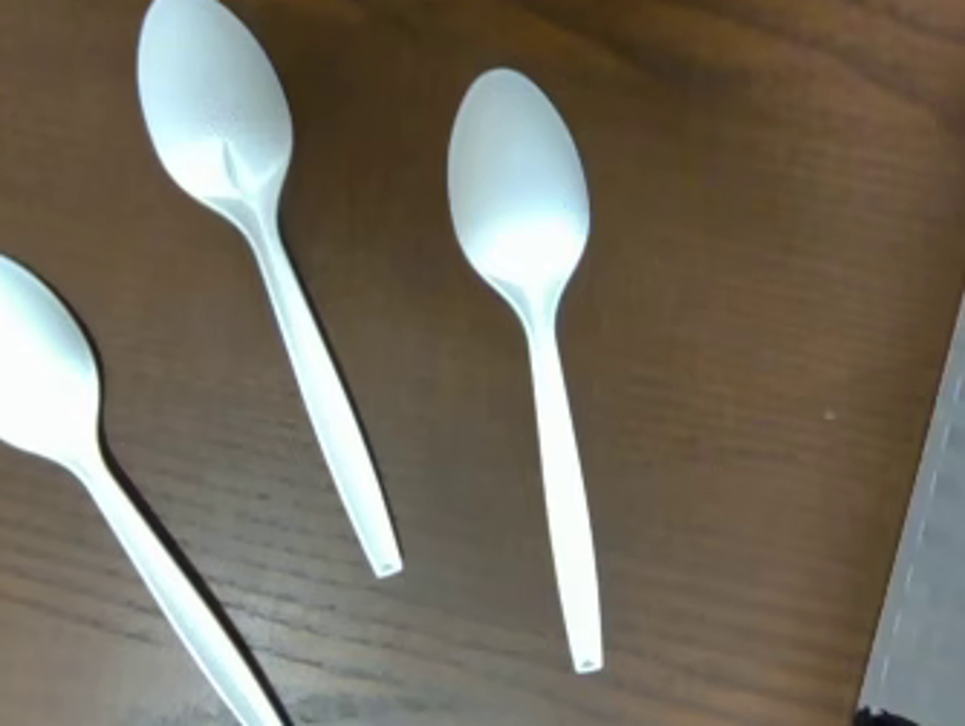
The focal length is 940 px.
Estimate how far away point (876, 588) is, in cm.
27.3
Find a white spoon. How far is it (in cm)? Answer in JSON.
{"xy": [512, 160], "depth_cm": 25.2}
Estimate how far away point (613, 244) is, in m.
0.260
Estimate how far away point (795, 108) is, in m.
0.257
